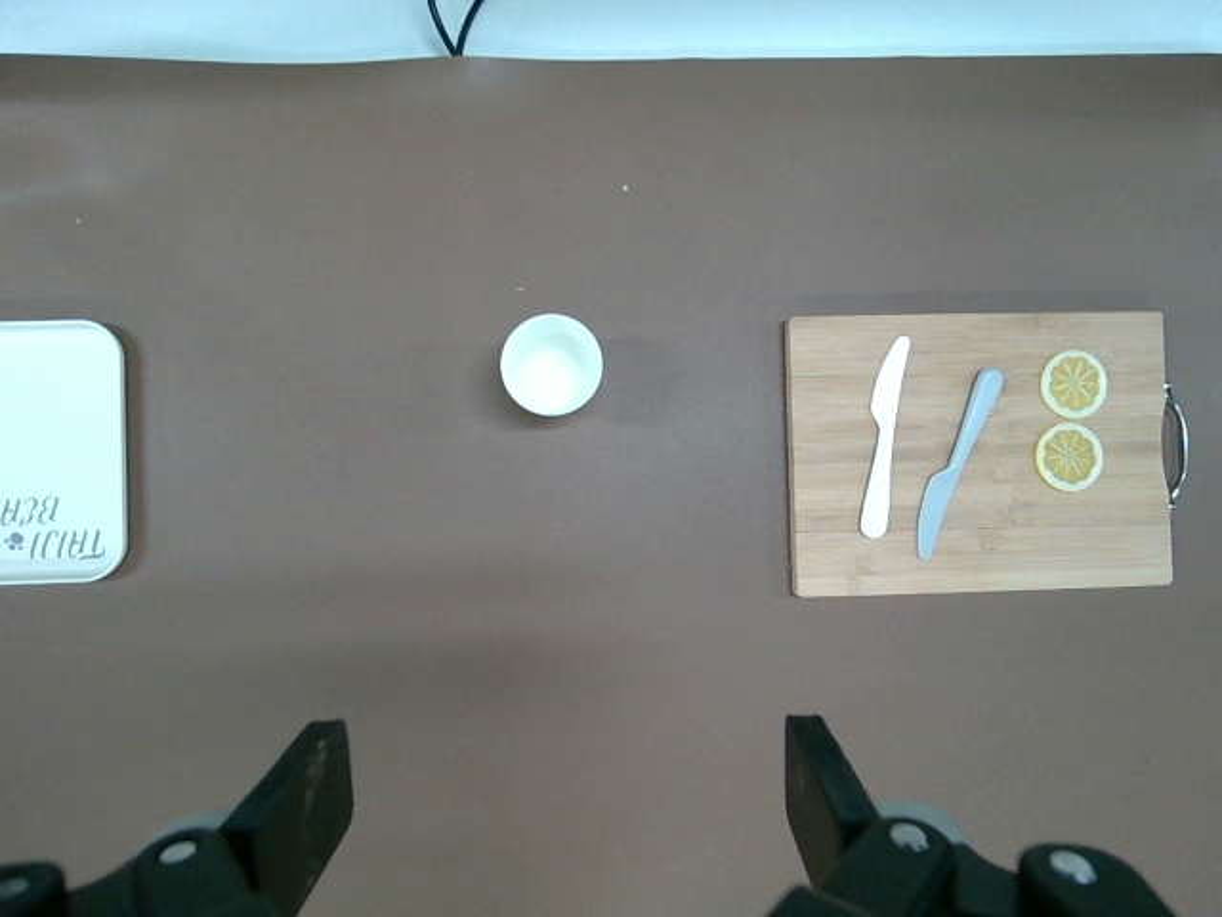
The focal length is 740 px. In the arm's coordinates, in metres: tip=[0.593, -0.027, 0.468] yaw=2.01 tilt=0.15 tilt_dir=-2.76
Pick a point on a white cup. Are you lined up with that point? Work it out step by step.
White cup: pixel (548, 354)
Spot straight below the gripper: (594, 551)
Gap right in the image ≈ -0.033 m
Gap up in the image ≈ 0.159 m
Image right, in the arm's axes = (cos(yaw), sin(yaw)) = (cos(2.01), sin(2.01)) = (-0.425, 0.905)
Image up, in the arm's axes = (-sin(yaw), cos(yaw)) = (-0.905, -0.425)
Move = gap right × image right + gap up × image up = -0.033 × (-0.425, 0.905) + 0.159 × (-0.905, -0.425) = (-0.130, -0.097) m
Target = tip + move = (0.593, -0.027) + (-0.130, -0.097) = (0.463, -0.124) m
Distance to move = √((-0.130)² + (-0.097)²) = 0.162 m
Lined up (within 0.02 m)? 0.162 ≥ 0.02, so no
